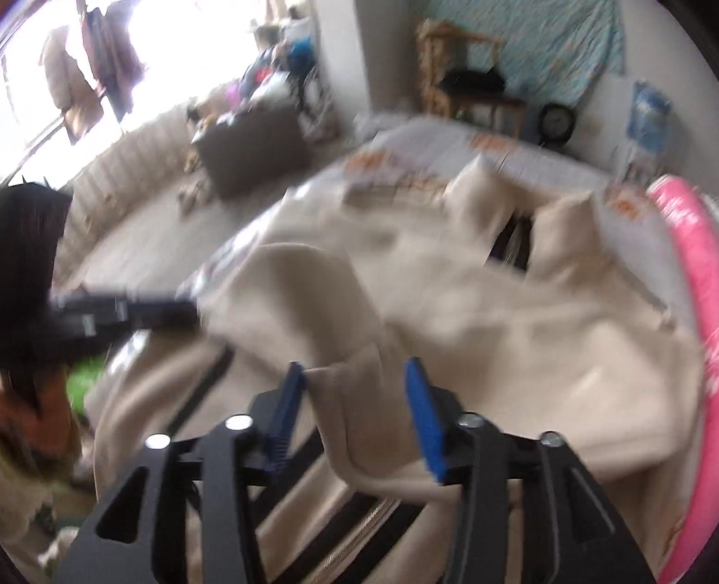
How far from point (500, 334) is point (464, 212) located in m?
0.14

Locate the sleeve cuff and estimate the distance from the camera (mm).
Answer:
(351, 410), 145 mm

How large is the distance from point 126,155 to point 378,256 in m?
2.43

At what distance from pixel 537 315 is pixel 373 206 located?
21.6 cm

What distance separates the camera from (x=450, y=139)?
1.524 feet

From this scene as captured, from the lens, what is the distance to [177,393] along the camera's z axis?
0.640ft

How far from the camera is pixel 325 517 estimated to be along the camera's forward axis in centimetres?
13.5

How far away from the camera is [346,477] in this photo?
133 mm

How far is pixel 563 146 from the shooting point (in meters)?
1.16

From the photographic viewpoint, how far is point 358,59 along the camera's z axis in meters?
1.19

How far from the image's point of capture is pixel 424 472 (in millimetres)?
135

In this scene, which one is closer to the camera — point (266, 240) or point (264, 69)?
point (266, 240)

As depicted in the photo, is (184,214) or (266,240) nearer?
(266,240)

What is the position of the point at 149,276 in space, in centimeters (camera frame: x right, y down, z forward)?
(-102.6, -8.5, 112.5)

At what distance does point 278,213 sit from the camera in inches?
12.47

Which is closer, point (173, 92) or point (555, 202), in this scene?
point (555, 202)

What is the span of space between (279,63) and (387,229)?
6.056 ft

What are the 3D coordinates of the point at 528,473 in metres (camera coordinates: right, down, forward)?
(0.049, 0.051, 0.058)
